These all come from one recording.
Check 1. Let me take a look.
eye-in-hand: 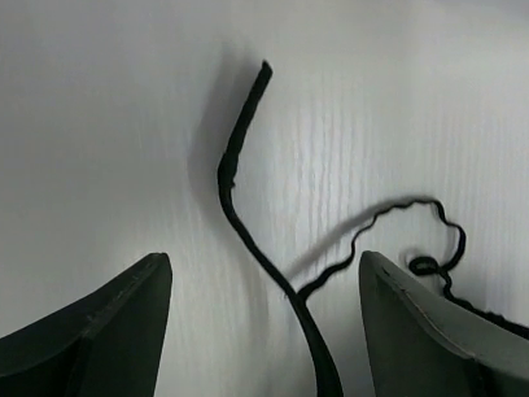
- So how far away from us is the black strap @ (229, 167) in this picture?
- 0.204m
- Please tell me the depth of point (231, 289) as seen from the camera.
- 0.218m
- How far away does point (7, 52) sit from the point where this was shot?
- 0.171m
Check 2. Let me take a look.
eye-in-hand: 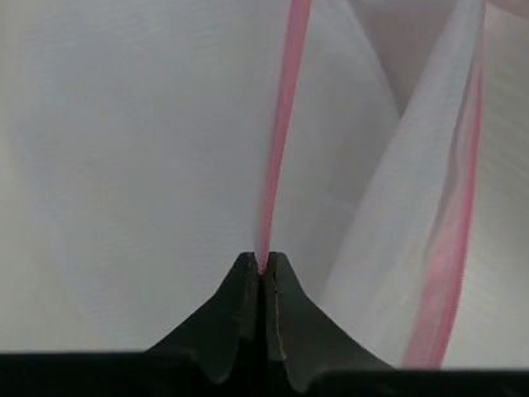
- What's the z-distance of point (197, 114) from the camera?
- 0.206m
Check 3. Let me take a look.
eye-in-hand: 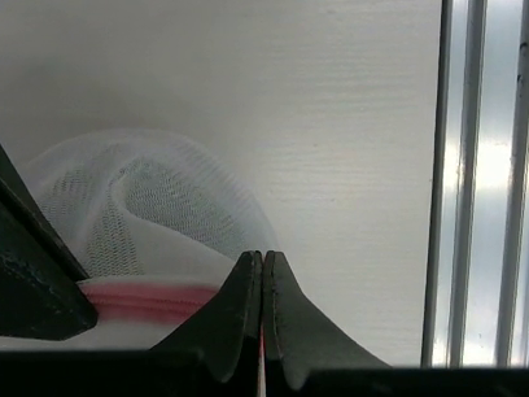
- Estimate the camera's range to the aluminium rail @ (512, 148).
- 0.281m
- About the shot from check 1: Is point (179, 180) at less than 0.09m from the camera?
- no
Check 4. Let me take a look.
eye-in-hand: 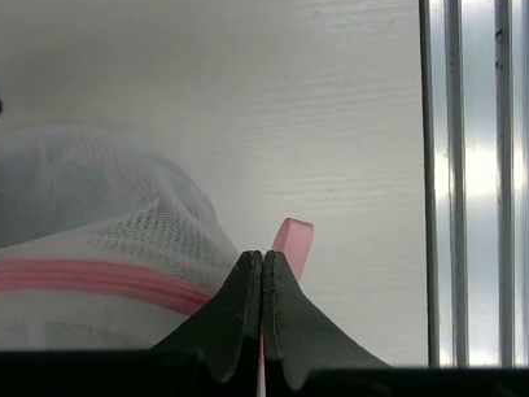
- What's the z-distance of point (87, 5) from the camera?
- 0.267m
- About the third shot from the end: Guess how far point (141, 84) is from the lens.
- 0.205m
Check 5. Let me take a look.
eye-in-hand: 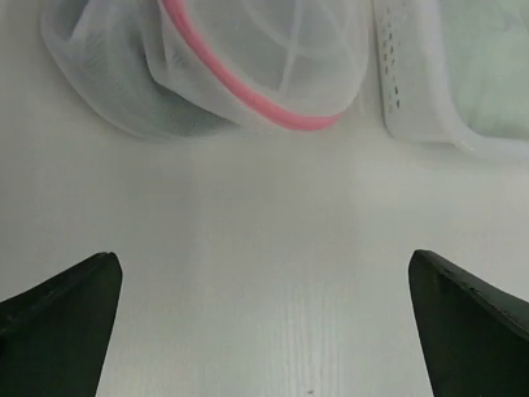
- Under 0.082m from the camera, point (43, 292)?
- no
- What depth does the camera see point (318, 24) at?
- 0.295m
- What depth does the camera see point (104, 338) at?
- 0.136m
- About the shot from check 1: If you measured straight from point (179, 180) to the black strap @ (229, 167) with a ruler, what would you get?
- 0.021m
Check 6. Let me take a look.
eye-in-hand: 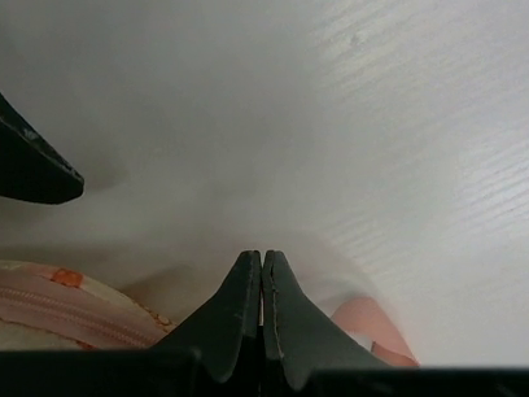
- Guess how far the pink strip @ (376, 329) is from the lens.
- 0.189m
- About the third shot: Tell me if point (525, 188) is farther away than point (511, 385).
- yes
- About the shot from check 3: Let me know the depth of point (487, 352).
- 0.301m
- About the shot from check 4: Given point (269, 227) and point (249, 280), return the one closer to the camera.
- point (249, 280)
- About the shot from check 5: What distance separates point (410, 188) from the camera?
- 0.403m
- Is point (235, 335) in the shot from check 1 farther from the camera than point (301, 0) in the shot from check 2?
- yes
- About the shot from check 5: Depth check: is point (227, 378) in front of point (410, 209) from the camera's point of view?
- yes
